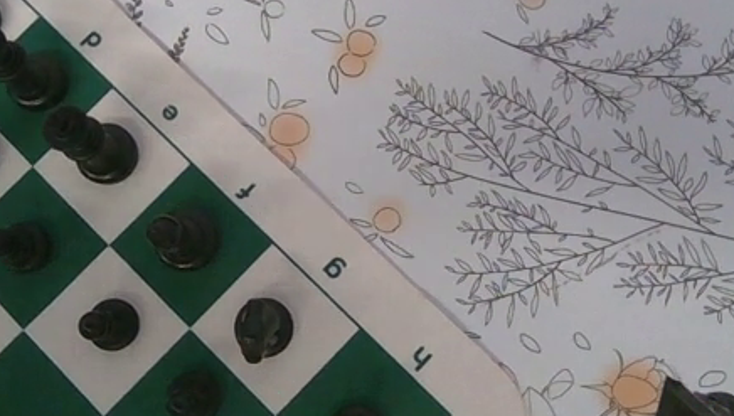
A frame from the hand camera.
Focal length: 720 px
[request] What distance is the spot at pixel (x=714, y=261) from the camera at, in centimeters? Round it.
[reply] ~23 cm
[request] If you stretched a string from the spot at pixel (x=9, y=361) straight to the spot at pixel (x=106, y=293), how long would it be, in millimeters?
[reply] ~37 mm
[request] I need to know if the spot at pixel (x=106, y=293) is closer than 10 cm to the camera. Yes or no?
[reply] no
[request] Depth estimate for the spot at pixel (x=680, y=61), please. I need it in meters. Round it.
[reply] ~0.24 m
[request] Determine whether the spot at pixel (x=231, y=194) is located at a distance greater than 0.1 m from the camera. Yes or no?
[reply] yes
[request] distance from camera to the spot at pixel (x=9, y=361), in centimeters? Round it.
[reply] ~22 cm
